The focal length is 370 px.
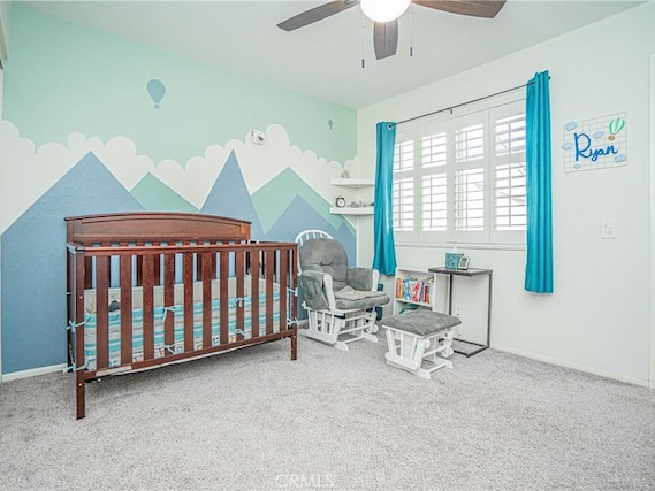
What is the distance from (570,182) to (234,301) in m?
2.52

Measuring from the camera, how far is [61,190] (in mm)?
2471

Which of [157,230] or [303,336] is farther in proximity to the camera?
[303,336]

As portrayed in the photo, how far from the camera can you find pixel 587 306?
2624mm

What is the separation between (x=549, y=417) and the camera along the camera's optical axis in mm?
1924

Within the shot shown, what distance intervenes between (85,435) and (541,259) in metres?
2.99

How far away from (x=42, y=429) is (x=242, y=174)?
2311mm

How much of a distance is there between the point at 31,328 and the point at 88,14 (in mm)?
2106

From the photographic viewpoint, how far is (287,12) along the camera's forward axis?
2.41m

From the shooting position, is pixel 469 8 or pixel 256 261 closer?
pixel 469 8

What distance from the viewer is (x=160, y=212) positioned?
2.84 metres

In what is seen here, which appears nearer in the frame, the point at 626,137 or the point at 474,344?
the point at 626,137

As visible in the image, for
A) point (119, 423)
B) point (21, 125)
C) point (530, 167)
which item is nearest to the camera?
point (119, 423)

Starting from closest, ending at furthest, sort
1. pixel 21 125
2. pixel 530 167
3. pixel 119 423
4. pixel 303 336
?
pixel 119 423, pixel 21 125, pixel 530 167, pixel 303 336

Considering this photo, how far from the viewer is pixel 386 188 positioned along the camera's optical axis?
3.85 metres

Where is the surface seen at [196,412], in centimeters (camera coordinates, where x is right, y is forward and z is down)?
(-69, 193, 88)

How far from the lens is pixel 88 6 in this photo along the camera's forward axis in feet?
7.60

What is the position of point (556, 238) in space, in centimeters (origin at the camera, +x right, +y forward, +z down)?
(168, 276, -5)

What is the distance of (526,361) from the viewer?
2.80 m

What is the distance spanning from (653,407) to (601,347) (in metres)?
0.54

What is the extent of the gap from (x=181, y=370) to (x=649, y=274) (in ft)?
10.1

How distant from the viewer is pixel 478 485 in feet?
4.59

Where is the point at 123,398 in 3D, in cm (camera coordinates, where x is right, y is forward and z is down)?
(-116, 207, 87)
